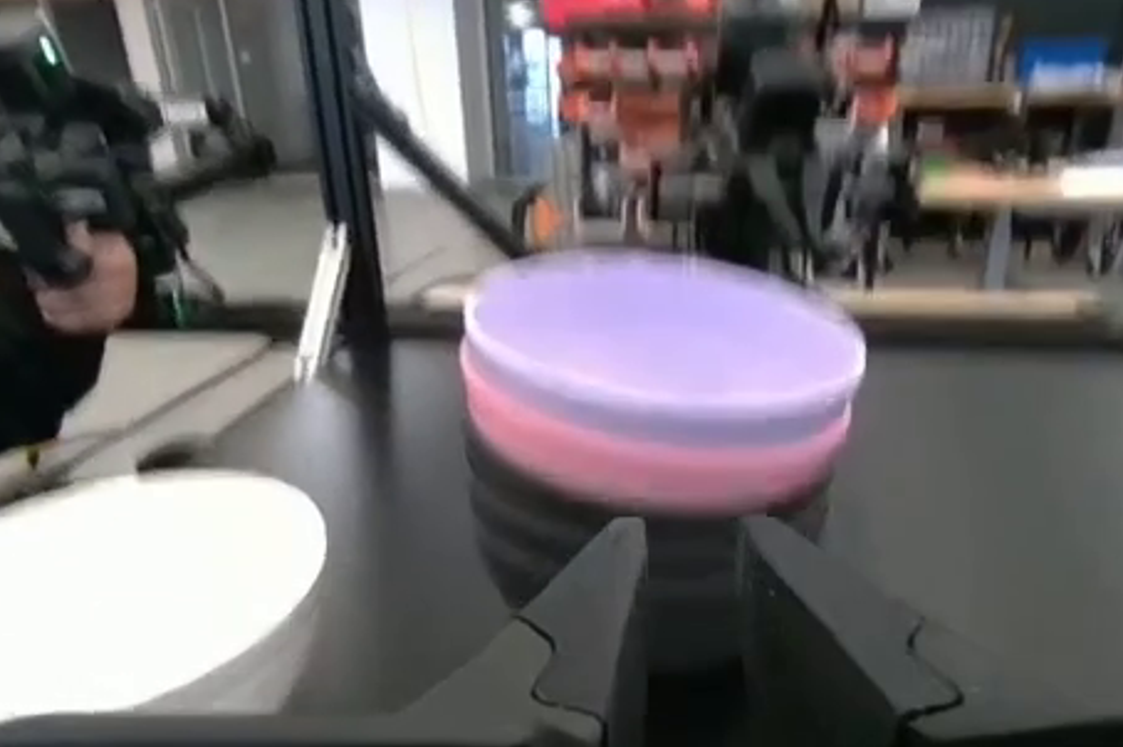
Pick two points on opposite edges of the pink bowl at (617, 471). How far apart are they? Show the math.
Real size ≈ 12.2 cm
Opposite edges: (470, 414), (826, 474)
Size in the image = sqrt((826 - 470)^2 + (474 - 414)^2) = 361 px
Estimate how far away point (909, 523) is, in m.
0.43
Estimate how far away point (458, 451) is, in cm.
52.4
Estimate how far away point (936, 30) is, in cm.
349.0
